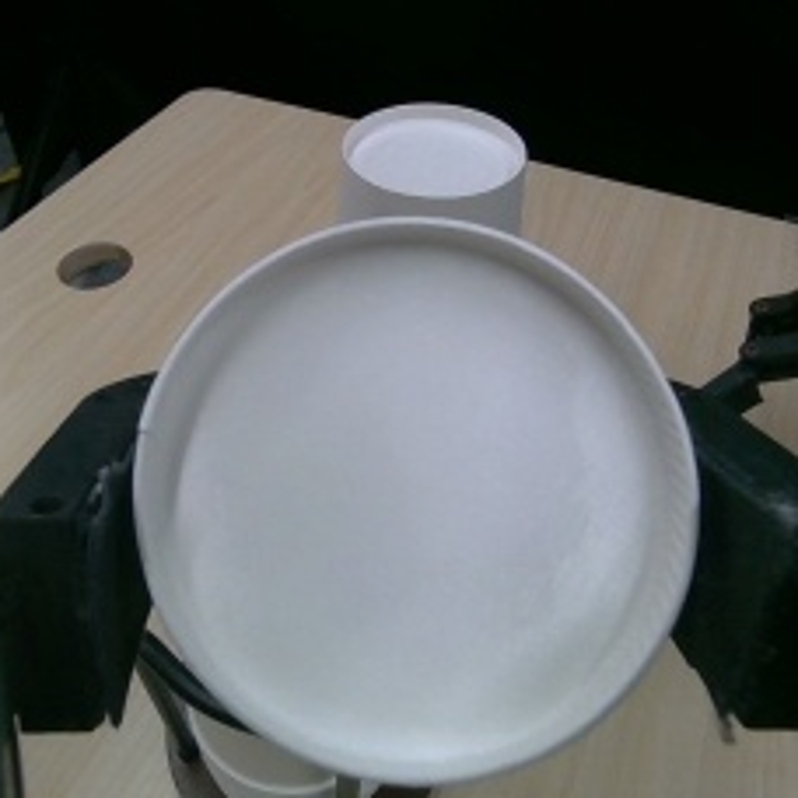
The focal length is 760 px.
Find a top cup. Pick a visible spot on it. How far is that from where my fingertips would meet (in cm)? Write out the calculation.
Where the fingertips would meet: pixel (384, 428), depth ≈ 11.4 cm
Top cup: pixel (435, 155), depth ≈ 22.1 cm
Forward = object depth − fingertip depth = 22.1 − 11.4 = 10.7 cm
Right of the fingertips ≈ 2.4 cm
Down from the fingertips ≈ -7.2 cm
Distance = √(forward² + right² + down²) = √(10.7² + 2.4² + (-7.2)²) = 13.1 cm
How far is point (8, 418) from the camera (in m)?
0.412
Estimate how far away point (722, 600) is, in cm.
7.7
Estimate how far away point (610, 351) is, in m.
0.082
